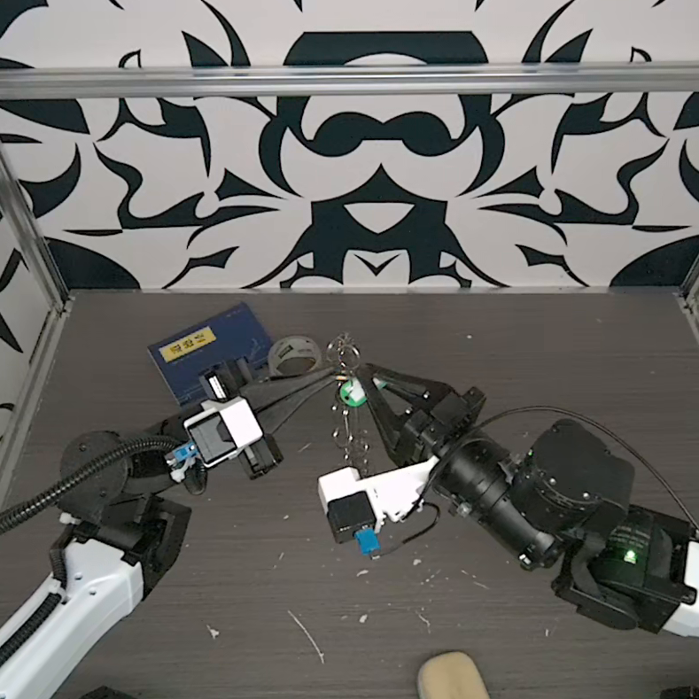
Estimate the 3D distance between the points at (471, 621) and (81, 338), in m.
0.81
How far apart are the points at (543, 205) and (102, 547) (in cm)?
89.3
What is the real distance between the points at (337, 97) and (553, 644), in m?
0.81
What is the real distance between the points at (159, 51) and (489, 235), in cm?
60.5
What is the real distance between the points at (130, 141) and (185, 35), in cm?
19.4
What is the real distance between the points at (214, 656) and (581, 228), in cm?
89.7
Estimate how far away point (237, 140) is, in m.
1.04
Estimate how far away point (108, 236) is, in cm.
117.7
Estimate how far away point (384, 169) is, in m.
1.09
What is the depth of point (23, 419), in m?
1.11
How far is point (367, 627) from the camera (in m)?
0.86
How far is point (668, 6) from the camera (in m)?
0.89
